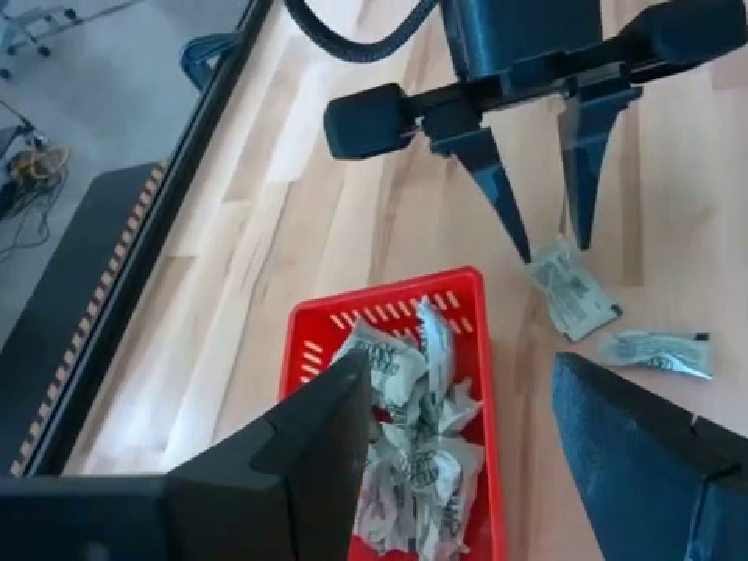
Prompt: Should the hand be moved left or right to match up with the red basket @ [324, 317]?
Response: left

Prompt: Find the distance between the red basket and the camera. Use centimeters.
Response: about 28.6 cm

